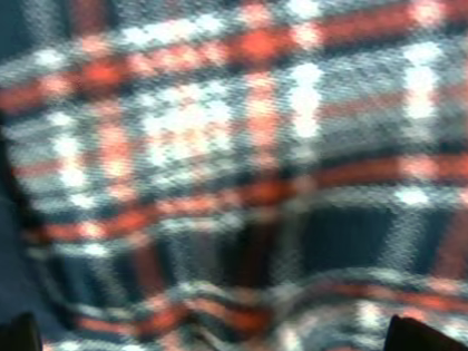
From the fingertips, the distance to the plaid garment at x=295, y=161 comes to 2.0 inches.
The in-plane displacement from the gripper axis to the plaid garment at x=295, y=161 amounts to 0.8 inches to the right and 1.5 inches up.
